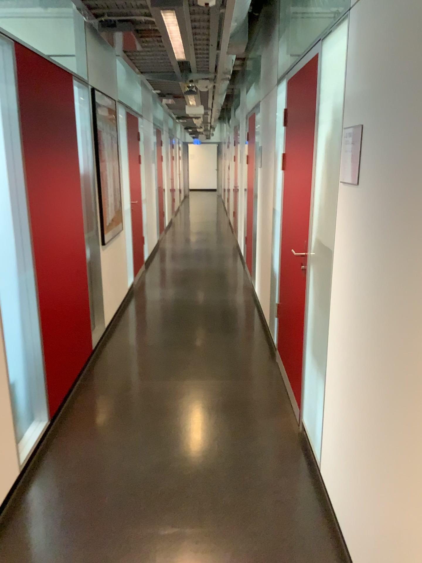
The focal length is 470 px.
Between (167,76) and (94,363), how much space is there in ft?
8.70

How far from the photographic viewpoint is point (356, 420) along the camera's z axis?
173cm

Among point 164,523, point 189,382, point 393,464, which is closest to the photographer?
point 393,464

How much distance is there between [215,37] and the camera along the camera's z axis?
293cm

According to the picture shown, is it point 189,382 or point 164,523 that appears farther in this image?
point 189,382

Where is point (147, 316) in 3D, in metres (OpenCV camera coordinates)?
(-0.64, 0.42, 4.82)

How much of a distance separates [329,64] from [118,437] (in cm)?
227

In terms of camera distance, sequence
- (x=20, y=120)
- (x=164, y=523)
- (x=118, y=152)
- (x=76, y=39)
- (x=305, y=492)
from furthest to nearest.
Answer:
(x=118, y=152) > (x=76, y=39) > (x=20, y=120) > (x=305, y=492) > (x=164, y=523)

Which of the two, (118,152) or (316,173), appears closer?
(316,173)

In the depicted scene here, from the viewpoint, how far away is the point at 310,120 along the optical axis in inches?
115

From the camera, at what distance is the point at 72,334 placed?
332 centimetres

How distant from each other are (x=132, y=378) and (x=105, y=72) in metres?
2.84

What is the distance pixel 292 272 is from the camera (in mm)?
3250

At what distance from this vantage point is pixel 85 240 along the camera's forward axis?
11.9 feet

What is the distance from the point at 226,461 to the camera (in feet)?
8.32

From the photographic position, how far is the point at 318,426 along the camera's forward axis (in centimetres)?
235

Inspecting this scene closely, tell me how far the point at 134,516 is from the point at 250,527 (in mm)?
529

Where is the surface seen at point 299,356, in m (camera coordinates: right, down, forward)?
(0.59, 0.54, 3.15)

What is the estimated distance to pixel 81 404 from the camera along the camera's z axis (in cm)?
313

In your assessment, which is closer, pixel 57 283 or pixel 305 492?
pixel 305 492

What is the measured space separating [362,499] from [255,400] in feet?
4.99

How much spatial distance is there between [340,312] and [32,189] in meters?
1.77

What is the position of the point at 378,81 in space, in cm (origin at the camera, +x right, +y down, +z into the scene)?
(54, -62, 150)
